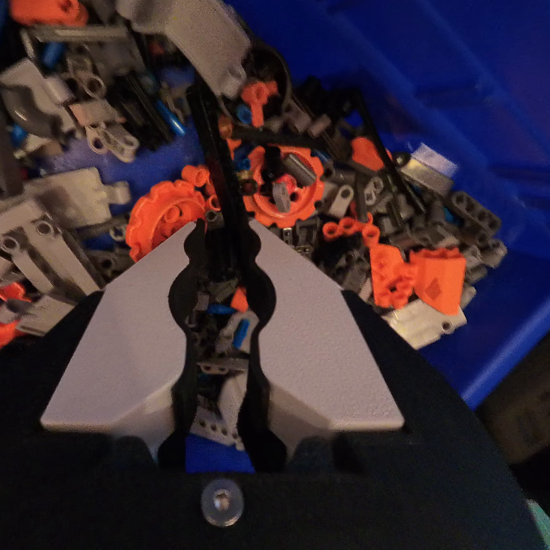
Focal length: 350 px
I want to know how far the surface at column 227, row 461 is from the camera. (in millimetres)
The depth is 196 millimetres.
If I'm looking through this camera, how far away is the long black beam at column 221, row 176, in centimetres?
Somewhere near 12.9 centimetres.
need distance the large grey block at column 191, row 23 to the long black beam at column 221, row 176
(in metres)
Close to 0.053 metres.
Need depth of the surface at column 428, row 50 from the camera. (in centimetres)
Roughly 10.1 centimetres from the viewpoint.
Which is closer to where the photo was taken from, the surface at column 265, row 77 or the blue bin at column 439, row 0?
That's the blue bin at column 439, row 0.
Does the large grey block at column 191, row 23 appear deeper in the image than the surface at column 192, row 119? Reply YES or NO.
NO.
